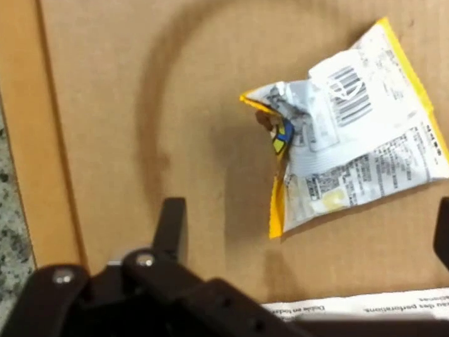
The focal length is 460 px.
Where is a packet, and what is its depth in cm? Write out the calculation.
Position in the image: (349, 119)
Endpoints: (273, 147), (426, 94)
Size in pixels = √((426 − 273)² + (147 − 94)²) = 162 px
Real size ≈ 8.4 cm
Distance from the camera = focal length × real size / size in pixels = 460 × 8.4 / 162 = 23.9 cm
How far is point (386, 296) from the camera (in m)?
0.269
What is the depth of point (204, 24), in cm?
24.3
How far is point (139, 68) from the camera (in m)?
0.248
